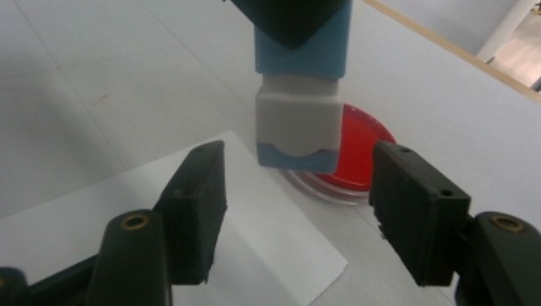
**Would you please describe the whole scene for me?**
Two dark gripper fingers reach in over a pale tabletop, with a blue and white object between them in the view. A round red item with a clear rim rests on the surface behind it, and a white sheet lies on the table at the lower left. The table's tan edge can be seen at the upper right.

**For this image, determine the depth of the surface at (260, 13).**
~63 millimetres

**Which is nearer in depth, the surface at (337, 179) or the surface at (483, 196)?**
the surface at (337, 179)

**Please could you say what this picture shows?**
It shows a gripper's dark fingers on either side of a blue and white object, above a light table with a round red item and a white sheet on it.

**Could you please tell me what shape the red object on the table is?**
Round, like a disc.

